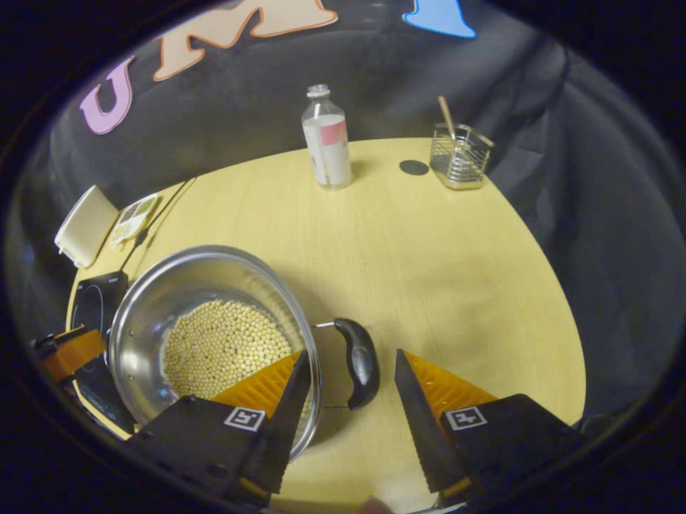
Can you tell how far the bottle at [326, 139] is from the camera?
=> 278 millimetres
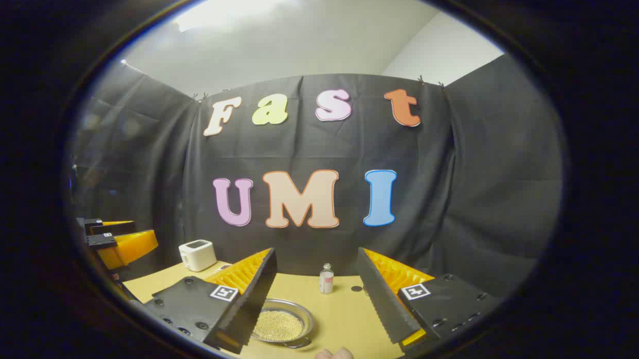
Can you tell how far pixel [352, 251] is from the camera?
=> 760 millimetres
